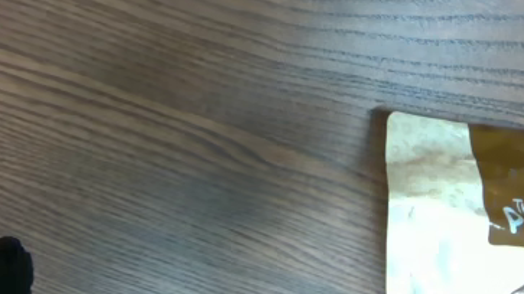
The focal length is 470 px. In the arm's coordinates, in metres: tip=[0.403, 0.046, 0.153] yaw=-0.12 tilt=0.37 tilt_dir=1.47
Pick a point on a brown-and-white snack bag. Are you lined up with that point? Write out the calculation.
Brown-and-white snack bag: pixel (500, 190)
Where the gripper would land: (280, 134)
Error right in the image ~ 0.114 m
Error up in the image ~ -0.027 m
Image right, in the arm's axes = (cos(yaw), sin(yaw)) = (cos(-0.12), sin(-0.12)) = (0.993, -0.120)
Image up, in the arm's axes = (-sin(yaw), cos(yaw)) = (0.120, 0.993)
Move = error right * image right + error up * image up = 0.114 * (0.993, -0.120) + (-0.027) * (0.120, 0.993) = (0.110, -0.040) m
Target = tip + move = (0.403, 0.046) + (0.110, -0.040) = (0.513, 0.006) m
Length of the move = sqrt(0.110**2 + (-0.040)**2) = 0.117 m
Lined up (within 0.02 m)? 0.117 >= 0.02, so no
